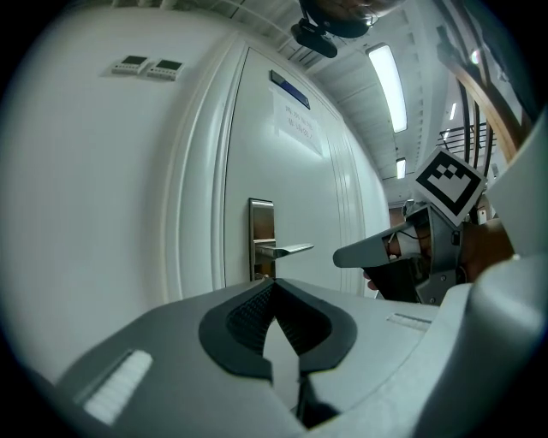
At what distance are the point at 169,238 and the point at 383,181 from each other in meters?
4.46

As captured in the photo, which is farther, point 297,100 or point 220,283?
point 297,100

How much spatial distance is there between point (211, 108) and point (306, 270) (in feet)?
1.77

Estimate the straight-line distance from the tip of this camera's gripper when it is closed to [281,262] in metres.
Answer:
0.24

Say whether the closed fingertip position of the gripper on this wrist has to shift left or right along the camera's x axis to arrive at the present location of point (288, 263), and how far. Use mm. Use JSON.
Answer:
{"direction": "right", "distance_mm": 31}

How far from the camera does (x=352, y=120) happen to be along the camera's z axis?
139.0 cm

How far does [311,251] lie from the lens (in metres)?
0.43

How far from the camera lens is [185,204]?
19.8 cm

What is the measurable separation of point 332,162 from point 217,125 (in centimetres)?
60.4

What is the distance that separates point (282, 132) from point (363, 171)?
126.3 cm

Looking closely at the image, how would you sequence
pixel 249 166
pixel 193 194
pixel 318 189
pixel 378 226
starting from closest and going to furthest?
1. pixel 193 194
2. pixel 249 166
3. pixel 318 189
4. pixel 378 226

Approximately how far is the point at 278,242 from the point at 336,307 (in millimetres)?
285

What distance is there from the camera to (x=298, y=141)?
0.46m

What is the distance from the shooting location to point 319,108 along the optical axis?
0.69 m

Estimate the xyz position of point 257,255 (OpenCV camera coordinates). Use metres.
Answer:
(-0.039, 0.087, 0.287)

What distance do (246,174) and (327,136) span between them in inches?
25.48

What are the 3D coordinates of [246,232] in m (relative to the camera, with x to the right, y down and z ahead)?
(-0.064, 0.034, 0.287)

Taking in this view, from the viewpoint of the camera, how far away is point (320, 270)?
18.20 inches

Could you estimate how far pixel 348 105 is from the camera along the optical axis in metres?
1.17

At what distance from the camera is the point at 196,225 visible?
21.0 centimetres

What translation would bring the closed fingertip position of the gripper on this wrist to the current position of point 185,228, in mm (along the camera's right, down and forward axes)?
(-161, -33, 86)

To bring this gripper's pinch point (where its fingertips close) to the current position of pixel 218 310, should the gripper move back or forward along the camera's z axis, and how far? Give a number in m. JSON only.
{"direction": "back", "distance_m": 0.052}

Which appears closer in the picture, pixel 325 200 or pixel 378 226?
pixel 325 200

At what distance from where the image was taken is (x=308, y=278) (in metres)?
0.41

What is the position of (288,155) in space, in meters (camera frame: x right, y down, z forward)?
(0.049, -0.210, 0.412)

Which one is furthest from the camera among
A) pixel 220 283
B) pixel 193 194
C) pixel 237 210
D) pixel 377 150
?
pixel 377 150

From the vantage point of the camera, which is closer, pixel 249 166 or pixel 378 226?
pixel 249 166
